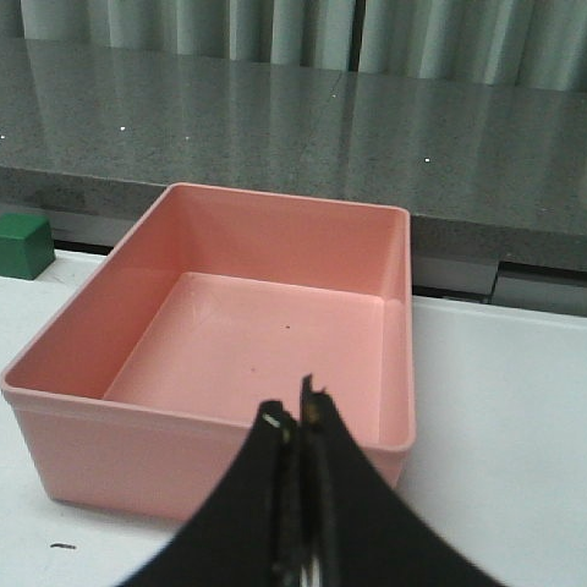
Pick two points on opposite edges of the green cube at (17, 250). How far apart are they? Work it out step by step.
Physical size ~ 6.6 cm
Edge pixels: (17, 214), (17, 276)
Size in the image = 276 - 214 = 62 px
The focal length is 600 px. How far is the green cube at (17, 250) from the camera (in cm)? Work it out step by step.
Distance from the camera = focal length * physical size / size in the image = 600 * 6.6 / 62 = 63.9 cm
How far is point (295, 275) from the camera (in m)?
0.630
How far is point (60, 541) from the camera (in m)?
0.377
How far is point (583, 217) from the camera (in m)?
0.614
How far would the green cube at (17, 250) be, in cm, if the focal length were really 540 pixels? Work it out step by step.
Distance from the camera = focal length * physical size / size in the image = 540 * 6.6 / 62 = 57.5 cm
